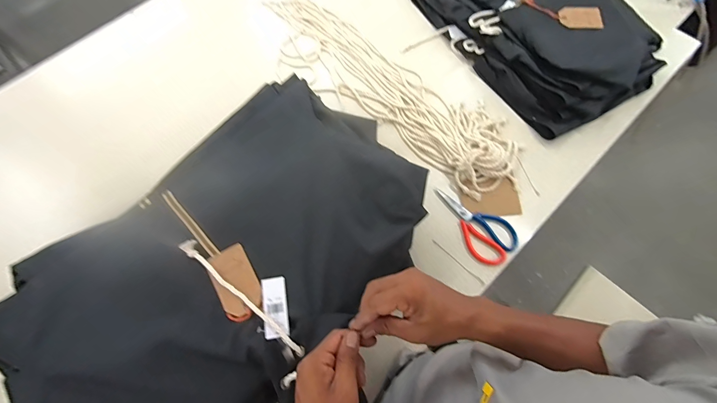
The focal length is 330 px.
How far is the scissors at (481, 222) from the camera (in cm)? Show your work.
Opposite edges: (439, 188), (483, 264)
Actual size across the line of sight ≈ 18.1 cm
Size in the image = √((483 − 439)² + (264 − 188)²) = 88 px
Distance = focal length × actual size / size in the image = 330 × 18.1 / 88 = 67.9 cm
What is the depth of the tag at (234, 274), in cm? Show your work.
Opposite edges: (219, 252), (248, 319)
Actual size across the line of sight ≈ 10.8 cm
Size in the image = √((248 − 219)² + (319 − 252)²) = 73 px
Distance = focal length × actual size / size in the image = 330 × 10.8 / 73 = 48.8 cm
